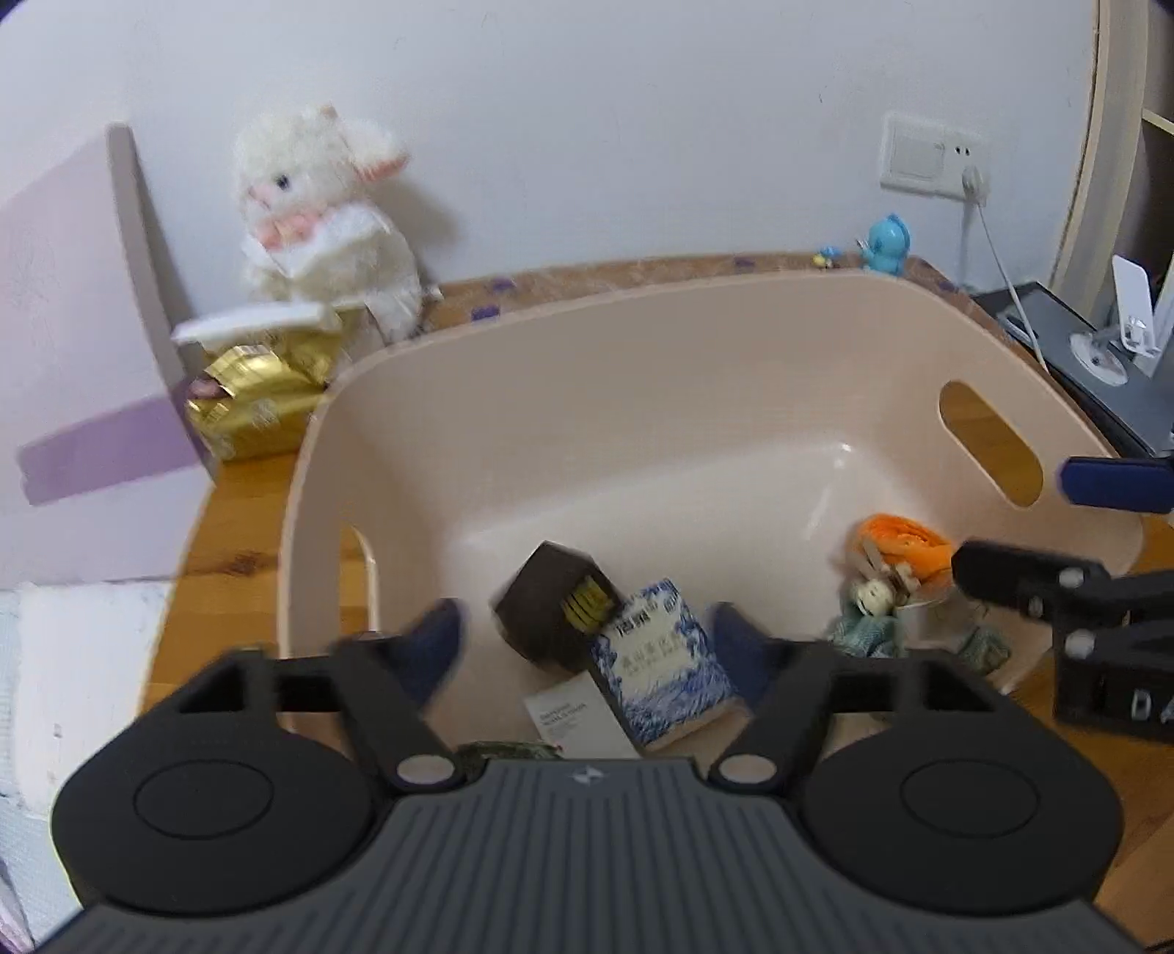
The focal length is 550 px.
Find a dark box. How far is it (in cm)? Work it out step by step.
Pixel: (555, 606)
Opposite edges: (520, 655), (597, 565)
Size in pixels = sqrt((597 - 520)^2 + (655 - 565)^2) = 118 px
Physical size ≈ 5.0 cm
Depth = focal length * physical size / size in pixels = 550 * 5.0 / 118 = 23.3 cm
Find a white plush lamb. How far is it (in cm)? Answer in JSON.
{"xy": [323, 213], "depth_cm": 35.7}
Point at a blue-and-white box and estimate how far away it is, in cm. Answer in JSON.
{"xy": [661, 676], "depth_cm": 21.0}
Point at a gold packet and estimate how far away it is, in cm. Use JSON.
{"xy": [250, 397], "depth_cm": 33.4}
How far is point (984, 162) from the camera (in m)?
0.464
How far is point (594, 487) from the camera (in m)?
0.303
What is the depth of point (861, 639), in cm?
21.1
